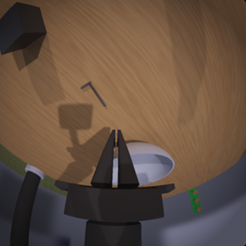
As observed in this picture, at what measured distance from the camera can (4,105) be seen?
0.13 meters

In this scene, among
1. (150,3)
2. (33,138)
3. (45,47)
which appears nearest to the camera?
(150,3)

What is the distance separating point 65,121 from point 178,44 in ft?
0.66

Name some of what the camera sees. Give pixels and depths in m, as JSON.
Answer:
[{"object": "hex key", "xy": [95, 91], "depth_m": 0.135}, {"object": "bowl", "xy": [146, 162], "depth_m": 0.246}]

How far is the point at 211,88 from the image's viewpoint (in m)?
0.14

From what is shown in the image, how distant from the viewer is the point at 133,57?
113 mm

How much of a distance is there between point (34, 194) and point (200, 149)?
558 mm

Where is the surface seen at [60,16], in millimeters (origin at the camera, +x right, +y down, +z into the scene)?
(-69, -123, 69)

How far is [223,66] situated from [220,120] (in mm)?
124

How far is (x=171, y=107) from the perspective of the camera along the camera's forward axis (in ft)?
0.53

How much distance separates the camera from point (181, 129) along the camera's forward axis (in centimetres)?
19.1

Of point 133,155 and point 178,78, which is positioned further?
point 133,155

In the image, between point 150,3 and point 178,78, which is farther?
point 178,78

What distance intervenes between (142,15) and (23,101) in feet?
0.71

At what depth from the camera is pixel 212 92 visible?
0.14 metres

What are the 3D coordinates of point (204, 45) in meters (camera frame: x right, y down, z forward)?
(0.113, -0.103, 0.095)

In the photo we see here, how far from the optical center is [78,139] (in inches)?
7.78

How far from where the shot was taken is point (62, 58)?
4.13 inches
